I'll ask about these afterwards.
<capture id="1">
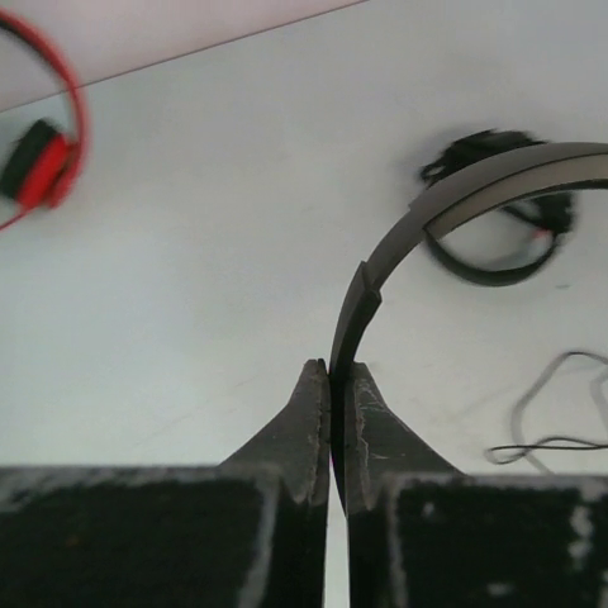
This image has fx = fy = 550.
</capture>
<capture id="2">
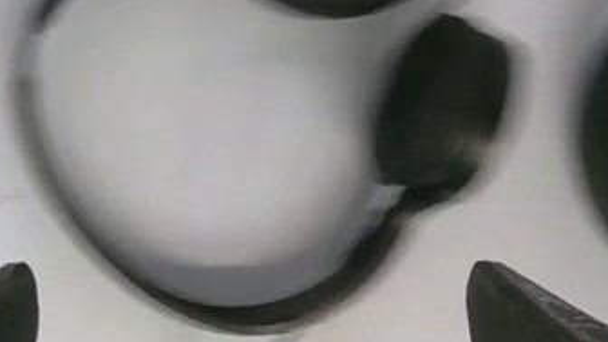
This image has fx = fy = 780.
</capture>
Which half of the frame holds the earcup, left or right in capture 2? Right.
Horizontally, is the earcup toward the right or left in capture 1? Left.
